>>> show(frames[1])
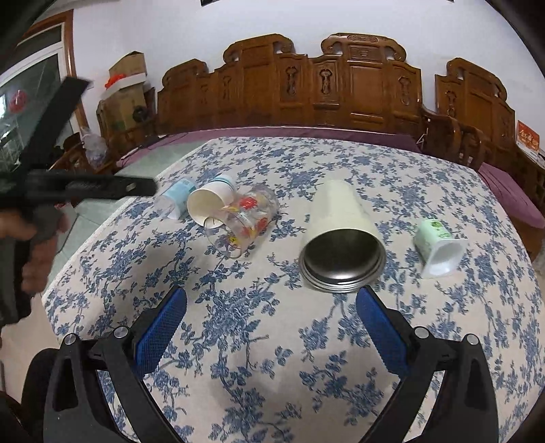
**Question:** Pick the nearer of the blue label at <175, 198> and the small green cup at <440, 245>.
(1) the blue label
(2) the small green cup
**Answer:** 2

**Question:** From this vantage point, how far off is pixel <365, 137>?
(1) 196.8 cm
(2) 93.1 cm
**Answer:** 2

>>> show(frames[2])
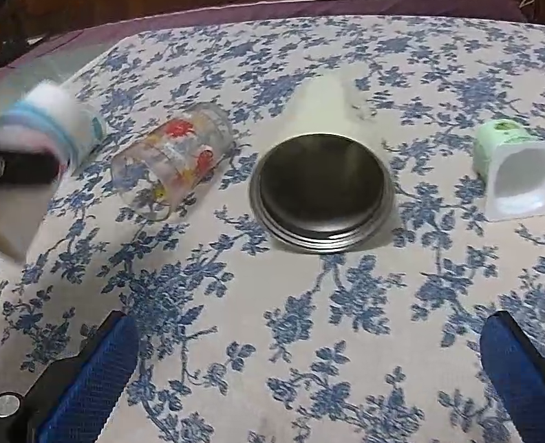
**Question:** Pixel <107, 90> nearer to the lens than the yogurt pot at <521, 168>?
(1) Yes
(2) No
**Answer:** 2

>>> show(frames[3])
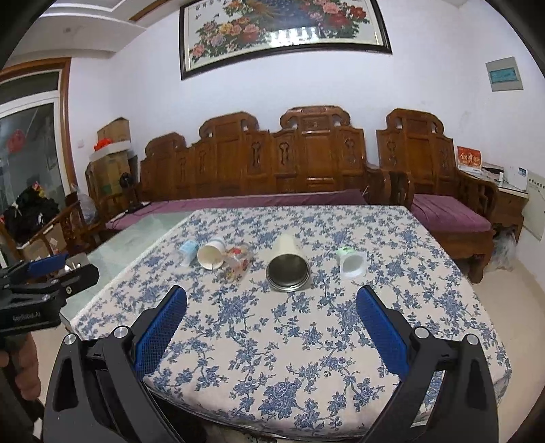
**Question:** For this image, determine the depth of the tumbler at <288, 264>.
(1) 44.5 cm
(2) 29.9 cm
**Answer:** 1

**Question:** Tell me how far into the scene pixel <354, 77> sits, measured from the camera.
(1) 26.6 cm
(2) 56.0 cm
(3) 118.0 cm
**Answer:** 3

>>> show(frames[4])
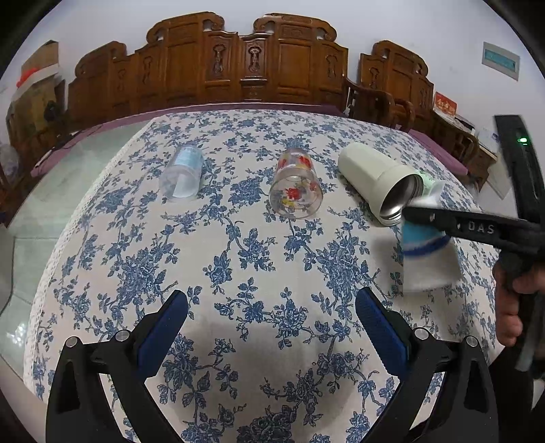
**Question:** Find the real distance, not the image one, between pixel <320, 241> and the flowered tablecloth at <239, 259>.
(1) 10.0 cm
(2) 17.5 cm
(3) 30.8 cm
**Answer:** 1

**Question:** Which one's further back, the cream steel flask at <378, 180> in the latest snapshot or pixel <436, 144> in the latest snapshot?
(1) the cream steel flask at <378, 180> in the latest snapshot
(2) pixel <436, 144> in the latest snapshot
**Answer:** 2

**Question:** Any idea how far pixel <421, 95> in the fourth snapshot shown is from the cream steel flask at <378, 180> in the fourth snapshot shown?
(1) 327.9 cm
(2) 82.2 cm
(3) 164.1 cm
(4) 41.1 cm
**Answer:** 3

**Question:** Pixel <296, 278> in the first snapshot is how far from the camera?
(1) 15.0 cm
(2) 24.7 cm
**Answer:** 2

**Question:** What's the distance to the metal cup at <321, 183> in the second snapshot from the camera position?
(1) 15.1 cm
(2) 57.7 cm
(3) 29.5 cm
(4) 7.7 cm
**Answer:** 3

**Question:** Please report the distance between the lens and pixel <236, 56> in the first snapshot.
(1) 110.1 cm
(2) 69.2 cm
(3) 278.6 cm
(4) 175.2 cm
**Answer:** 1

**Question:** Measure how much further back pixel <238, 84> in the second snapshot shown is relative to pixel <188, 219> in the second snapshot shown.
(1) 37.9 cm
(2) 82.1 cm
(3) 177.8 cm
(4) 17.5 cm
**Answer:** 4

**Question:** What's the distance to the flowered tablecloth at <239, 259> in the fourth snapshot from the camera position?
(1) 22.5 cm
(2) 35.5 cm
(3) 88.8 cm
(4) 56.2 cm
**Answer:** 1

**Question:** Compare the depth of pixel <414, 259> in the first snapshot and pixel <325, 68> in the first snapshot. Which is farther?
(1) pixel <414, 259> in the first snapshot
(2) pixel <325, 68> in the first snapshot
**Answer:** 2

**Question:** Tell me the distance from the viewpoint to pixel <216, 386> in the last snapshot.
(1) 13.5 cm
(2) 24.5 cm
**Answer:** 1

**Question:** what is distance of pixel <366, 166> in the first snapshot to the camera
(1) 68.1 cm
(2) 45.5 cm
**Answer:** 2

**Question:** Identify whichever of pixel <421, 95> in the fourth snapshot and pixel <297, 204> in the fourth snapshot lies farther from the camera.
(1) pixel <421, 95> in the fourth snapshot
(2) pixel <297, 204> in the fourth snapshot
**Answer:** 1

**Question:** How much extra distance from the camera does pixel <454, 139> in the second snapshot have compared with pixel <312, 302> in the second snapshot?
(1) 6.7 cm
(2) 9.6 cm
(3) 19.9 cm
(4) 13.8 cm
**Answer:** 2

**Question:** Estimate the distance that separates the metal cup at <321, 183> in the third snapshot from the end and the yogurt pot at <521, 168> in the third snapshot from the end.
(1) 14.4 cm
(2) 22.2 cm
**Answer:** 1

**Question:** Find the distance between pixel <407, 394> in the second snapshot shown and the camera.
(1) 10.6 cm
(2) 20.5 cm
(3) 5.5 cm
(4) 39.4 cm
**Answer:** 2

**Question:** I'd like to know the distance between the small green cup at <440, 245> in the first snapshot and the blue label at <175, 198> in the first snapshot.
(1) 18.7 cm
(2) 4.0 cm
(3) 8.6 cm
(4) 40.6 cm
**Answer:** 4

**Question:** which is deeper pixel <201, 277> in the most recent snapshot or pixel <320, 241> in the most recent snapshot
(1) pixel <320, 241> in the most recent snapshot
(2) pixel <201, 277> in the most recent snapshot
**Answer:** 1

